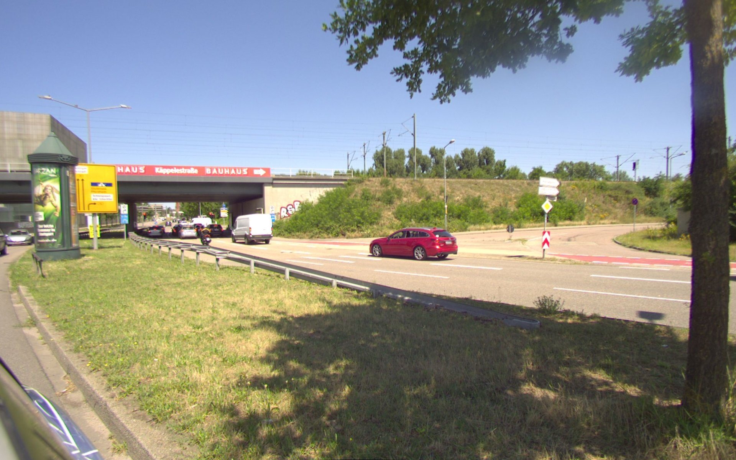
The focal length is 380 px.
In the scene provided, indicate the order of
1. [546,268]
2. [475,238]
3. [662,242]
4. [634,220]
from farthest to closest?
[634,220] > [475,238] > [662,242] > [546,268]

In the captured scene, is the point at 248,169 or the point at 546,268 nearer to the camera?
the point at 546,268

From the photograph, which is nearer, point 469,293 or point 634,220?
point 469,293

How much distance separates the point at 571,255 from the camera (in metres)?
19.5

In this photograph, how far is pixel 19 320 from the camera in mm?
6489

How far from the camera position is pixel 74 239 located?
16584 mm

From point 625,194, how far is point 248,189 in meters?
53.7

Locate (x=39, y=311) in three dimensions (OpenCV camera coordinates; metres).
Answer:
(-5.48, 1.36, 6.50)

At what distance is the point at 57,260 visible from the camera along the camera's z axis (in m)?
15.9

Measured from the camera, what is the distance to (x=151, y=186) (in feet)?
140

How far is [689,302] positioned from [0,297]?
47.7 feet

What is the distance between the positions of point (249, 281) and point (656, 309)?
8.64 metres

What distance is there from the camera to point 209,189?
44.7 metres

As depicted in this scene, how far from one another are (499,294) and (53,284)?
34.8ft

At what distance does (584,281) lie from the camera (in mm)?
10401

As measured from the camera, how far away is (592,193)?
56933 mm

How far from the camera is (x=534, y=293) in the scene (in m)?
8.37

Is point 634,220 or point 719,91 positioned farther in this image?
point 634,220

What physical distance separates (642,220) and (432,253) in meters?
46.2

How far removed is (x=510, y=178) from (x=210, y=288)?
66470 millimetres

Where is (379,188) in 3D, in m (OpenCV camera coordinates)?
(2.09, -4.80, 46.42)

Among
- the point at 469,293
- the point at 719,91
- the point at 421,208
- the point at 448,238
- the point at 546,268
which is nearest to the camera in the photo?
the point at 719,91

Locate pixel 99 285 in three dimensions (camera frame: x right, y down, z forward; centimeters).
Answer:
(-662, 138, 965)
